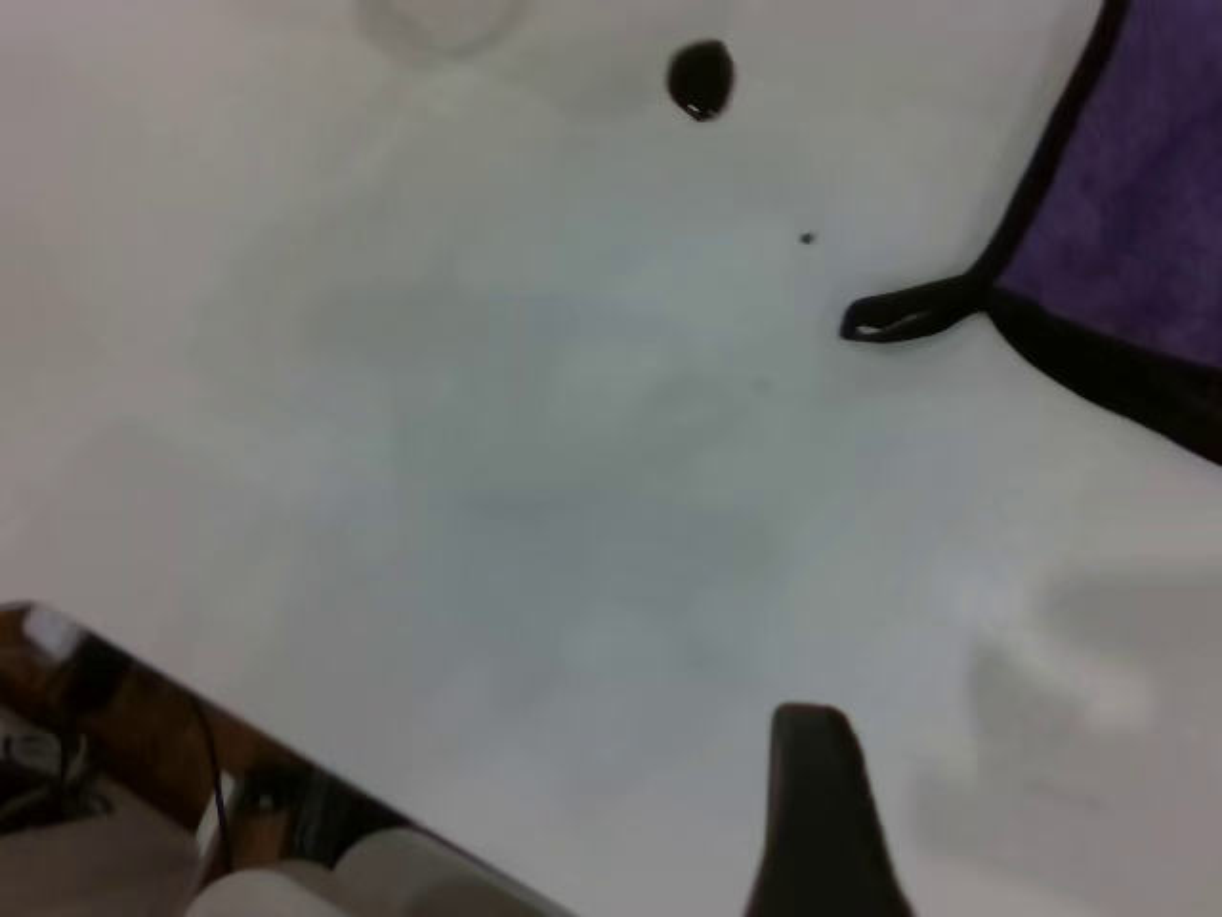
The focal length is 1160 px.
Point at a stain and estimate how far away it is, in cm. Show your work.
Location: (701, 79)
Edges: (690, 115), (709, 41)
Span in the image = √((709 - 690)² + (115 - 41)²) = 76 px
True span ≈ 2.9 cm
Distance = focal length × true span / span in the image = 1160 × 2.9 / 76 = 44.3 cm
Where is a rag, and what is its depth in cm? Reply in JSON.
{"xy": [1146, 213], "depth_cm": 36.5}
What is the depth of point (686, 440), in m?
0.41
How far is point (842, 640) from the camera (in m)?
0.39
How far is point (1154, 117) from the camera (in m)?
0.37
